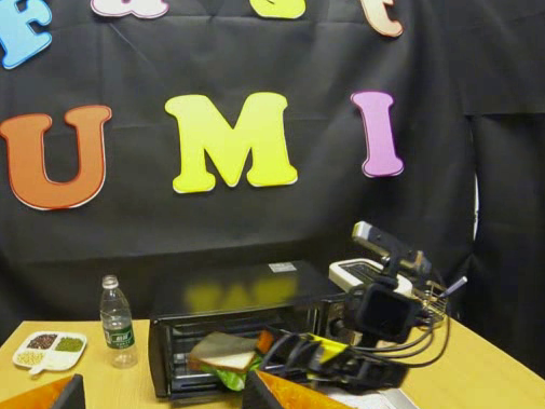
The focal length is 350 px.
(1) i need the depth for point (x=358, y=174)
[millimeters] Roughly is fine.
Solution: 970 millimetres
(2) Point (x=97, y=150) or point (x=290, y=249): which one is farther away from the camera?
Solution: point (x=290, y=249)
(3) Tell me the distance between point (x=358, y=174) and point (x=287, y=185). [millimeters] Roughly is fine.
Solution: 221 millimetres
